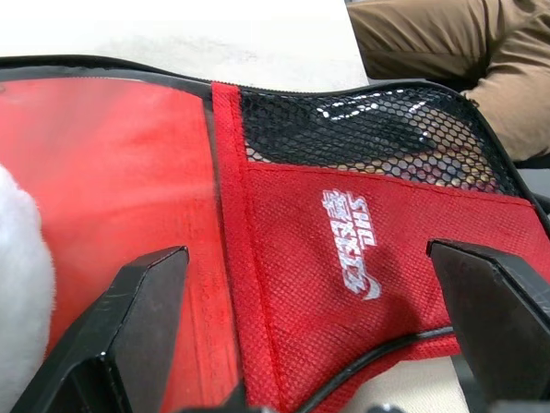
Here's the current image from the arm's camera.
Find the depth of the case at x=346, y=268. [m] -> 0.113m, roughly.
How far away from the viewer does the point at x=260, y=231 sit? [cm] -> Roughly 11.4cm.
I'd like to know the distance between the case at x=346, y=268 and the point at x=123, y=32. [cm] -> Around 16.1cm.
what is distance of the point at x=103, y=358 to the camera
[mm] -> Around 57mm.
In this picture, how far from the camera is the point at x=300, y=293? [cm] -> 10.5cm, roughly.
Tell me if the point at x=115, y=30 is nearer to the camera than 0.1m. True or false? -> false
